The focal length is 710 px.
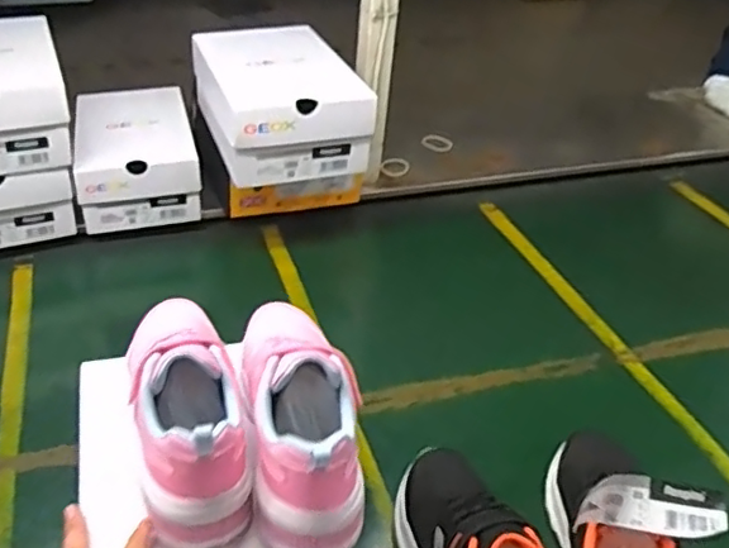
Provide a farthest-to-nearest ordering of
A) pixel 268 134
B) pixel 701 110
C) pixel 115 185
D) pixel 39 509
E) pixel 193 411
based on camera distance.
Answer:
pixel 701 110, pixel 115 185, pixel 268 134, pixel 39 509, pixel 193 411

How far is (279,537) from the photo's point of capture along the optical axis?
511 millimetres

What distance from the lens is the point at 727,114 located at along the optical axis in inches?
55.86

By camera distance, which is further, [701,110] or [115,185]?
[701,110]

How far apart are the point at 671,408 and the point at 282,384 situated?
1.608 ft

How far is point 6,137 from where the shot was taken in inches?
32.30

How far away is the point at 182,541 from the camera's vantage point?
0.51 meters

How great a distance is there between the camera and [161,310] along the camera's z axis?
0.64 m

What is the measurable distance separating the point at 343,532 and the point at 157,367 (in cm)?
17.7

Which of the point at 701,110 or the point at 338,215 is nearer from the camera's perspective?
the point at 338,215

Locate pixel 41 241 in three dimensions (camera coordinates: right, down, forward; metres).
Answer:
(-0.445, -0.045, 0.933)

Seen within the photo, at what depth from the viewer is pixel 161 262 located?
1.02m

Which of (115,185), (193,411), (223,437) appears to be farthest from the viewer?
(115,185)

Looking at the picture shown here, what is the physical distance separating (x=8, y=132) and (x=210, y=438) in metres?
0.56

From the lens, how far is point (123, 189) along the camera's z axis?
3.051ft

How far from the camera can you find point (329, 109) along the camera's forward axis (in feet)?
2.81

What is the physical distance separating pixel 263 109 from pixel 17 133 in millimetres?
305

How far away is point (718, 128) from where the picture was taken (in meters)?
1.39

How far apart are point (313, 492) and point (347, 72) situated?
1.941 ft

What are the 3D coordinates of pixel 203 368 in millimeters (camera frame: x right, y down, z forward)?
(-120, 70, 517)

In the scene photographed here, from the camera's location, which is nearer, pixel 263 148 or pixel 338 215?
pixel 263 148

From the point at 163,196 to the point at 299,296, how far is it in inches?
9.25

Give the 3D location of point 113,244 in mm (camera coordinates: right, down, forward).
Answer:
(-359, -42, 982)
